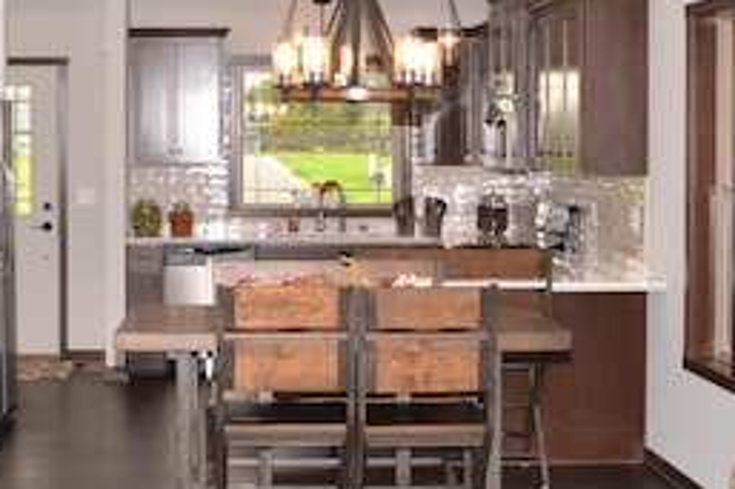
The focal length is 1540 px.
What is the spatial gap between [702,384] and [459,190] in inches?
187

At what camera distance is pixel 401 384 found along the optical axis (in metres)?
4.69

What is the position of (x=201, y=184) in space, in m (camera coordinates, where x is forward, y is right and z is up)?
(10.99, -1.19, 0.43)

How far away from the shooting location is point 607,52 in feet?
23.7

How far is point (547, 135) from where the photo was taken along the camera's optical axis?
7.90 metres

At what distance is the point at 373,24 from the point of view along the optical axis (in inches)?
209

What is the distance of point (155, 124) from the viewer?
10.5 metres

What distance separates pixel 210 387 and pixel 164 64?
5319 millimetres

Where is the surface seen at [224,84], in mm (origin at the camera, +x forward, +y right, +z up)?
(10859, -1012, 1133)

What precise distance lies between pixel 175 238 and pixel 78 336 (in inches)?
49.7

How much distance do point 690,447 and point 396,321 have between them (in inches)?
89.3

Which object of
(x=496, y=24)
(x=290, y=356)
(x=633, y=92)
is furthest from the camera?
(x=496, y=24)

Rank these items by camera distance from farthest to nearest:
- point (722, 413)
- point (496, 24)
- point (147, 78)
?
1. point (147, 78)
2. point (496, 24)
3. point (722, 413)

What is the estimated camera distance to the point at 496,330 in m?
4.71

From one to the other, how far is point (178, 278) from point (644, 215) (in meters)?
3.85

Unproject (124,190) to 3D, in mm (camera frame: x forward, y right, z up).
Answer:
(10348, -1638, 367)

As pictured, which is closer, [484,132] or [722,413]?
[722,413]

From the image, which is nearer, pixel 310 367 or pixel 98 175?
pixel 310 367

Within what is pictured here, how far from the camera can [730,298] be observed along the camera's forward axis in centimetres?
654

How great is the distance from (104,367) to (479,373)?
6.17 m

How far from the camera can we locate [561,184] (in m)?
9.25

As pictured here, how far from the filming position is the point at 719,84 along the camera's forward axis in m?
6.66

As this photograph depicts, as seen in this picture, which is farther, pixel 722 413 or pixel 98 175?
pixel 98 175
